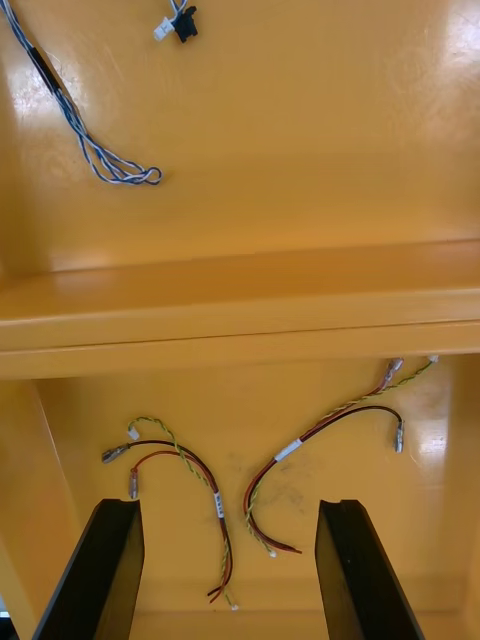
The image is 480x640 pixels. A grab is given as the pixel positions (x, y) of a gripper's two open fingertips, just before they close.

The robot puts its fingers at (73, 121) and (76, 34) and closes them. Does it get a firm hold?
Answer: No

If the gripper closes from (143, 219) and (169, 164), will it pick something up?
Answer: No

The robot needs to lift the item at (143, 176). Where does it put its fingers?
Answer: [[117, 204], [122, 146]]

